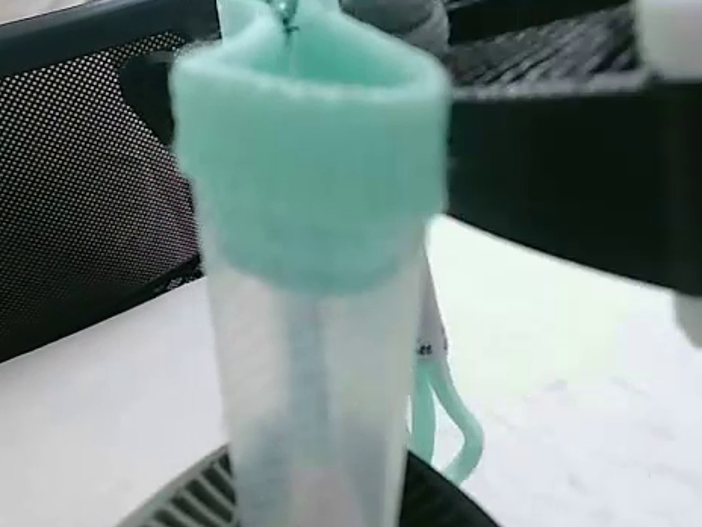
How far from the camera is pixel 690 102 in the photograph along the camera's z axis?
0.207 feet

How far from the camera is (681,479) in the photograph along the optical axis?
0.242m

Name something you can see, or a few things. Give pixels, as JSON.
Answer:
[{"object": "pouch", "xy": [306, 388]}]

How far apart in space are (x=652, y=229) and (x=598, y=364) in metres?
0.233

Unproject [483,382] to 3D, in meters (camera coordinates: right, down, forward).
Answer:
(0.055, 0.049, 0.286)

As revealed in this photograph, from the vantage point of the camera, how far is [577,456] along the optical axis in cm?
25.3

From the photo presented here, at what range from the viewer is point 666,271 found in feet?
0.236

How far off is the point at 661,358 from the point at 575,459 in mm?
65

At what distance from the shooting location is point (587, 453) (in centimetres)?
25.4

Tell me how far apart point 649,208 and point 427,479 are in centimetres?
9.4

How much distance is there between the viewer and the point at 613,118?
0.068 m

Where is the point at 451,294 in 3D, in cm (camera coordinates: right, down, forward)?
(4.8, 1.5, 33.3)

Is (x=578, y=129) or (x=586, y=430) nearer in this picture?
(x=578, y=129)

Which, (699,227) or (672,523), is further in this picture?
(672,523)

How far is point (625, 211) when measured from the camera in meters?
0.072

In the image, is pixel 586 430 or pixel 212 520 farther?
pixel 586 430

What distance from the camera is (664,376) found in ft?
0.914

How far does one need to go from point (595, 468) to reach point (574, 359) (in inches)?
2.13
